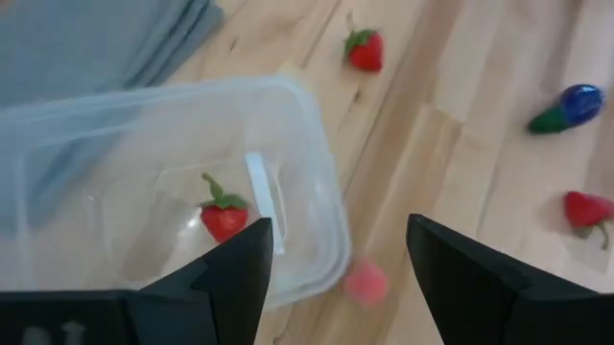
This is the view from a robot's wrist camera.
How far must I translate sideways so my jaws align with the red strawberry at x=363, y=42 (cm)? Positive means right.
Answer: 3.4
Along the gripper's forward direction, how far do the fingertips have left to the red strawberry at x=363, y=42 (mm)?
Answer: 190
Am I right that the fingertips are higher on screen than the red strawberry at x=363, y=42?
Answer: no
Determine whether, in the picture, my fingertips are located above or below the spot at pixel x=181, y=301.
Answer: above
